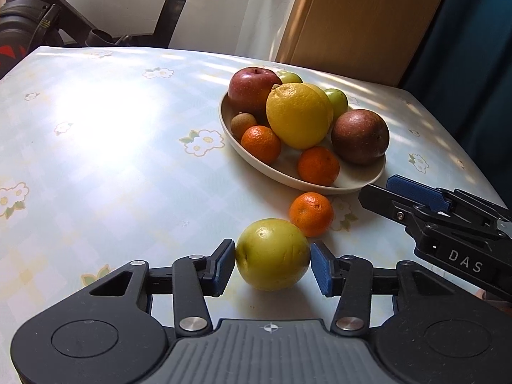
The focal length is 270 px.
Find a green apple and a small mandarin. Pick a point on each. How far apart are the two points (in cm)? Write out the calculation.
Green apple: at (272, 254), depth ~ 13.8 cm
Small mandarin: at (311, 213), depth ~ 20.1 cm
Offset across the image ~ 3.3 cm
Depth offset = 20.1 - 13.8 = 6.3 cm
Straight-line distance = sqrt(offset across the image**2 + depth offset**2) = sqrt(3.3**2 + 6.3**2) = 7.1 cm
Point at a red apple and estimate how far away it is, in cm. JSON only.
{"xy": [253, 93], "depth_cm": 25.6}
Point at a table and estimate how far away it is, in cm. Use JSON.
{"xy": [98, 154], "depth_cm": 21.2}
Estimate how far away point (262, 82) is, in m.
0.257
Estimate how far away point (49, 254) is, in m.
0.138
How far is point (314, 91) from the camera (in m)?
0.229
